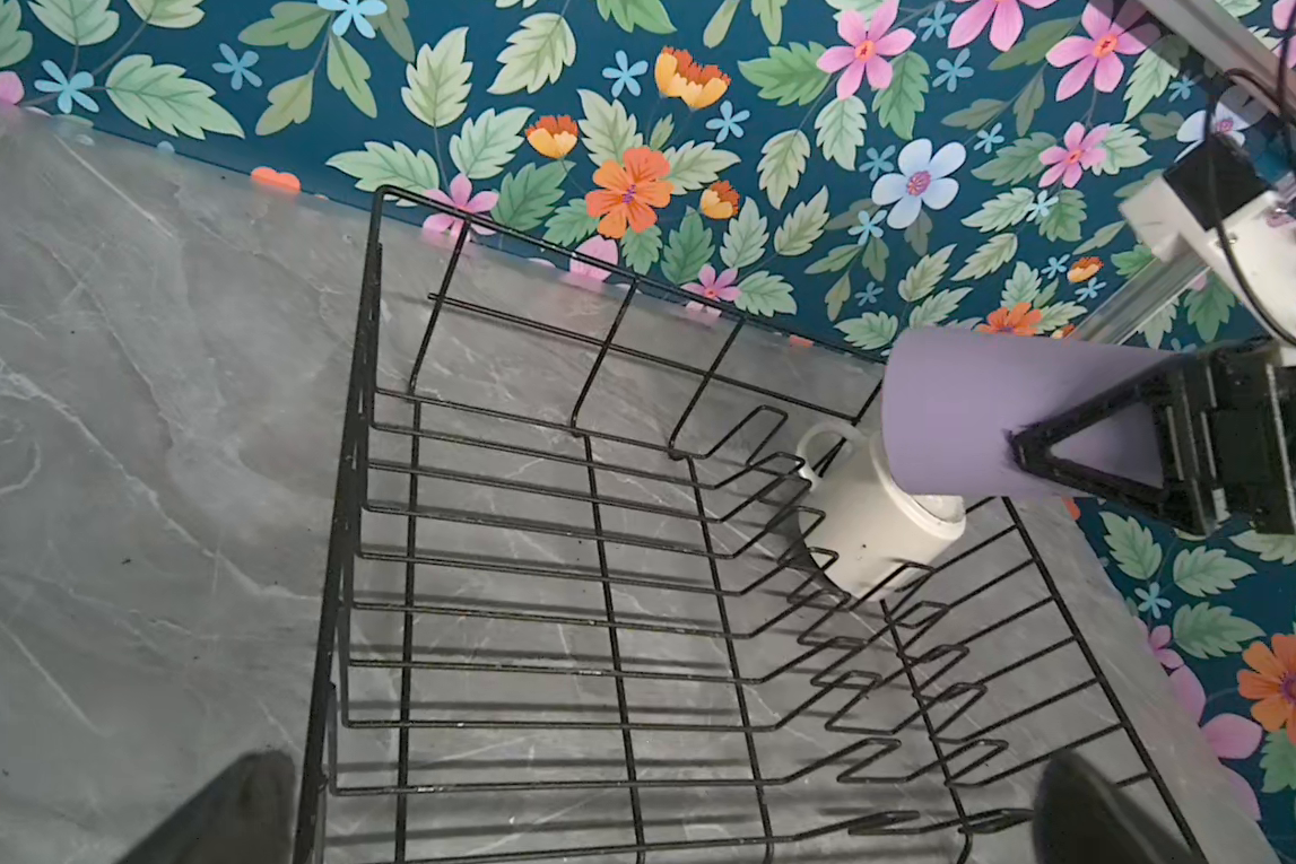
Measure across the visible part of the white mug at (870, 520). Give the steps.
Physical size ≈ 10.6 cm
Endpoints: (801, 467), (927, 564)
Size in the image = √((927 − 801)² + (564 − 467)²) = 159 px
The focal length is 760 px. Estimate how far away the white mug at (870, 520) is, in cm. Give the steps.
Distance = focal length × physical size ÷ size in the image = 760 × 10.6 ÷ 159 = 50.7 cm
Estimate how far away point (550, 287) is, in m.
0.616
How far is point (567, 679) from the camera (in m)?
0.405
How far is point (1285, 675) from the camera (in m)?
0.699
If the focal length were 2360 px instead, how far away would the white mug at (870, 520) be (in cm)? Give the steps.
Distance = focal length × physical size ÷ size in the image = 2360 × 10.6 ÷ 159 = 157.3 cm
